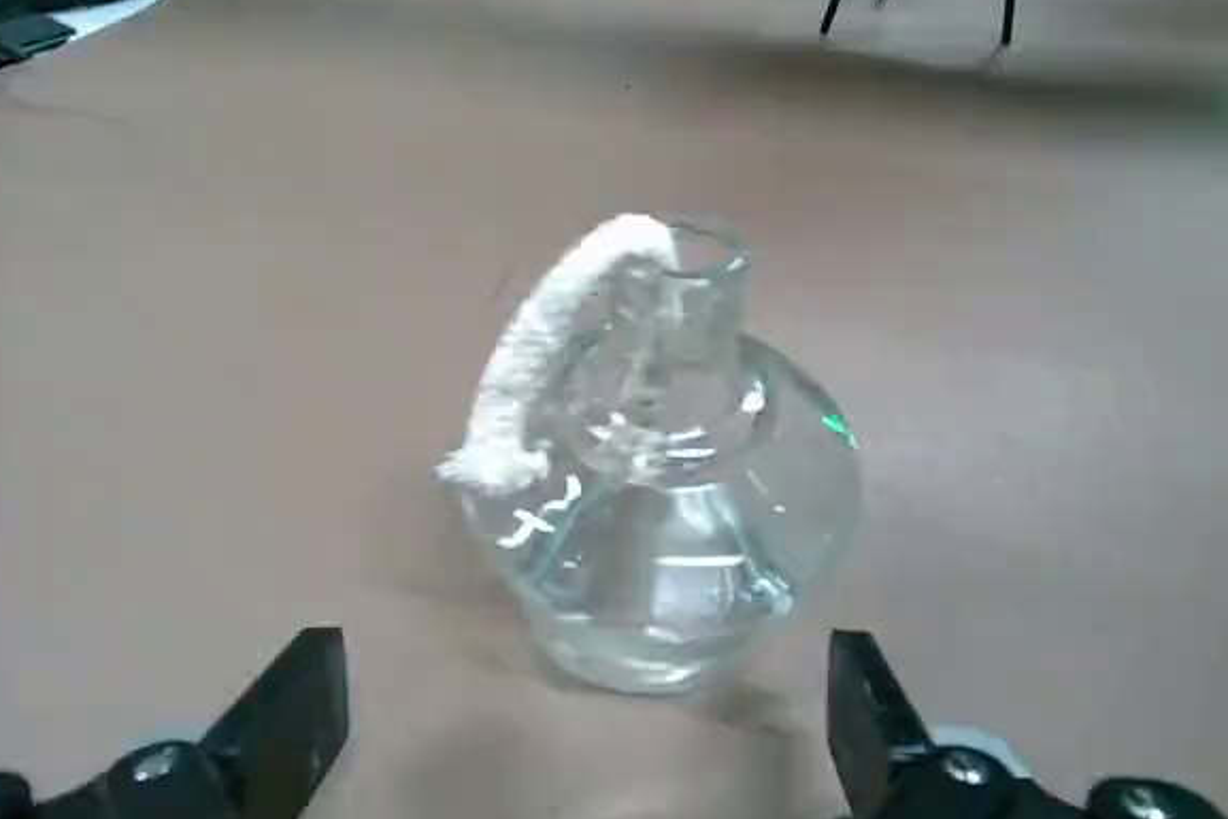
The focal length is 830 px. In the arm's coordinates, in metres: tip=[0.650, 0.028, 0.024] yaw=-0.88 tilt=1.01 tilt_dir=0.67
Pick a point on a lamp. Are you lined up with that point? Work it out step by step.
Lamp: at (665, 537)
Where the gripper would land if lowered straight down: (593, 692)
Offset right in the image ≈ 0.013 m
Offset up in the image ≈ 0.015 m
Image right, in the arm's axes = (cos(yaw), sin(yaw)) = (cos(-0.88), sin(-0.88)) = (0.637, -0.771)
Image up, in the arm's axes = (-sin(yaw), cos(yaw)) = (0.771, 0.637)
Move = offset right × image right + offset up × image up = 0.013 × (0.637, -0.771) + 0.015 × (0.771, 0.637) = (0.020, 0.000) m
Goal = tip + move = (0.650, 0.028) + (0.020, 0.000) = (0.670, 0.028) m
Distance to move = √(0.020² + 0.000²) = 0.02000 m
Lined up (within 0.02 m)? 0.02000 ≥ 0.02, so no
